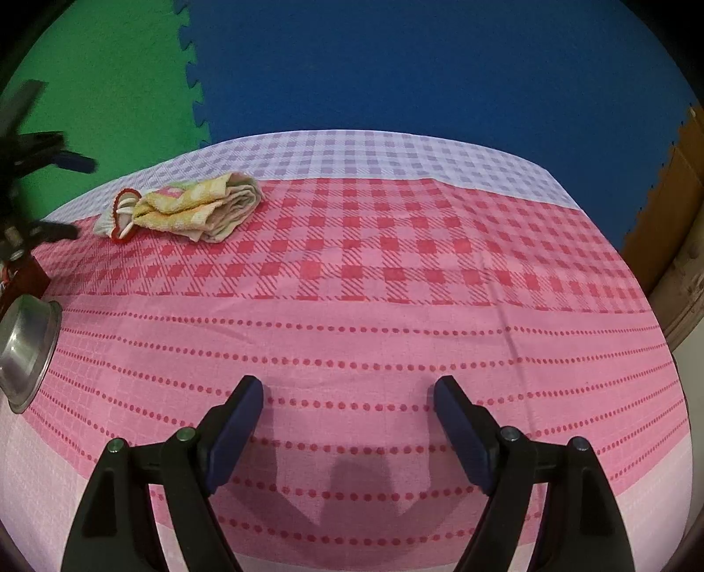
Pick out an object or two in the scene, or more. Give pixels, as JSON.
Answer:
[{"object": "steel bowl", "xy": [26, 347]}]

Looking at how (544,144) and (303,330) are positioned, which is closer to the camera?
(303,330)

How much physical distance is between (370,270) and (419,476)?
0.114m

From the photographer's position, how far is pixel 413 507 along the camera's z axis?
0.269ft

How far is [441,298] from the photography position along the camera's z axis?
0.145m

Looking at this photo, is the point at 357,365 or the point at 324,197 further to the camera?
the point at 324,197

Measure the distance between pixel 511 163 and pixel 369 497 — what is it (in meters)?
0.396

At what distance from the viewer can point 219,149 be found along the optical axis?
300mm

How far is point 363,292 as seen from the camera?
0.149 meters

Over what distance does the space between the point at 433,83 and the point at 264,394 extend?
1.253ft

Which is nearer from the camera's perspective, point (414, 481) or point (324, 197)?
point (414, 481)

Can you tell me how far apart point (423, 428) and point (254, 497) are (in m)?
0.077

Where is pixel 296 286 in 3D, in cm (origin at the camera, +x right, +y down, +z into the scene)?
(-2.9, -0.9, 15.3)

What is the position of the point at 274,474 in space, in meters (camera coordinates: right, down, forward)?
(-0.030, 0.070, 0.091)

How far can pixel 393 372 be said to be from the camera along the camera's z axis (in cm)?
12.0

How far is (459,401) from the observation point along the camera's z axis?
0.088m

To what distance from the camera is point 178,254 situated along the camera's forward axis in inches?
6.91

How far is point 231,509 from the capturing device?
0.261 feet
